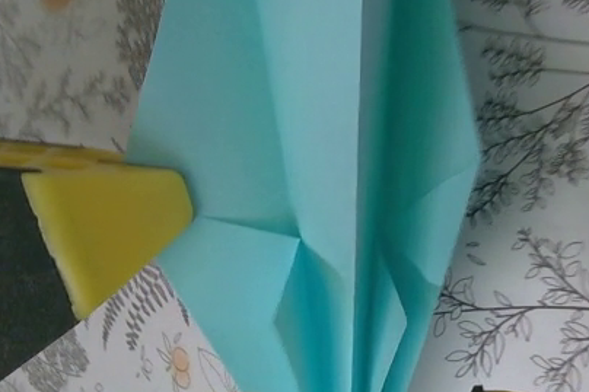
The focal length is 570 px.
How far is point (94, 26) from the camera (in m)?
0.28
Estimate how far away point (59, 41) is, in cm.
29.5
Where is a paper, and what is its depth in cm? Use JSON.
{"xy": [306, 99], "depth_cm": 14.5}
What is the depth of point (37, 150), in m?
0.15
